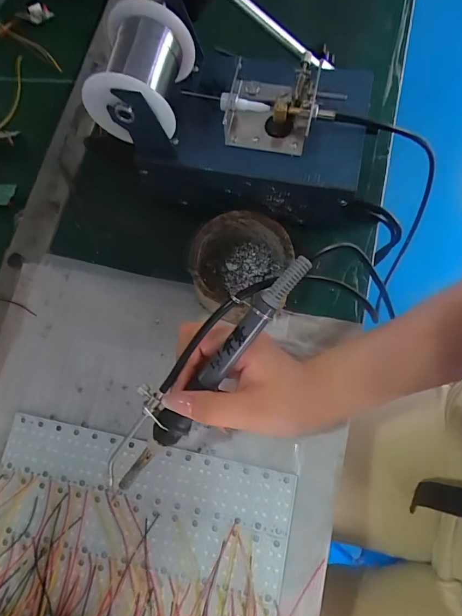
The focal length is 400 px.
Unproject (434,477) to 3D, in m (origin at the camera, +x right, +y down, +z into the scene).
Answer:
(0.218, 0.181, 0.429)

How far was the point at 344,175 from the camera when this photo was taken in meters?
0.311

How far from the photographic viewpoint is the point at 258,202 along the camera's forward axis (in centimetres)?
34.7

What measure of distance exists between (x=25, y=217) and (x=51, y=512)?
0.871ft

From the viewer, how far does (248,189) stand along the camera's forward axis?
32.9cm

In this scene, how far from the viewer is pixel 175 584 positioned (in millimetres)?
297

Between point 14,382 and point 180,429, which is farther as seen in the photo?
point 14,382

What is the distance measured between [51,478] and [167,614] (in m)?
0.136

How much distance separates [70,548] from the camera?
307 millimetres

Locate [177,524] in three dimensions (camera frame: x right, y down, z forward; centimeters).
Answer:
(-4.2, 16.9, 30.9)

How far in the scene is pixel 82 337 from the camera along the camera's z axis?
13.96 inches

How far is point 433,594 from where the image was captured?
442 millimetres

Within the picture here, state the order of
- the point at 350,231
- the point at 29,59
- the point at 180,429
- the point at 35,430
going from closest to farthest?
the point at 180,429 → the point at 35,430 → the point at 350,231 → the point at 29,59

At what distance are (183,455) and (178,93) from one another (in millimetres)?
290

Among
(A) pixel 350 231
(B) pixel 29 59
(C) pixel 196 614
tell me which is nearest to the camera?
(C) pixel 196 614

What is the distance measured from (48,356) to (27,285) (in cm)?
7.1

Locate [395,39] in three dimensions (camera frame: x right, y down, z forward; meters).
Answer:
(0.153, -0.251, 0.380)

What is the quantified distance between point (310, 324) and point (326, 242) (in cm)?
8.6

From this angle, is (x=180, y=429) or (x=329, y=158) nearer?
(x=180, y=429)

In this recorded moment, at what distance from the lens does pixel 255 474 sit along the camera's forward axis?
1.039 feet

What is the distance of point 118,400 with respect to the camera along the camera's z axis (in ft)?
1.110

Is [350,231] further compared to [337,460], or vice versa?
[350,231]

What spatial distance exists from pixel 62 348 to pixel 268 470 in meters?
0.206
